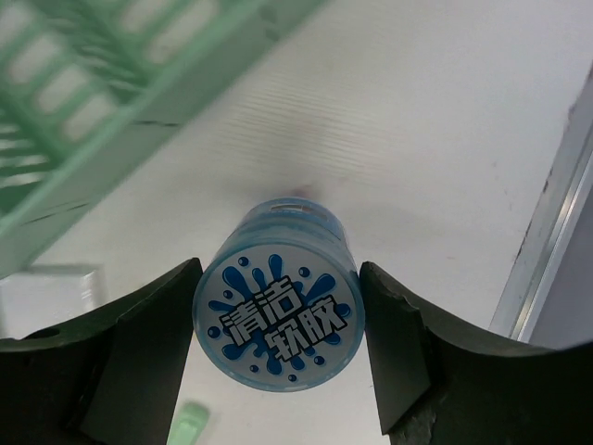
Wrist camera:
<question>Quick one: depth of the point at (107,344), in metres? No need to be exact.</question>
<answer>Maybe 0.07 metres.</answer>
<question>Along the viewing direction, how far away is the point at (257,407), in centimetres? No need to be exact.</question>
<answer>It's 30 centimetres away.</answer>
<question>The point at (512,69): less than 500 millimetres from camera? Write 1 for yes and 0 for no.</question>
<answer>1</answer>
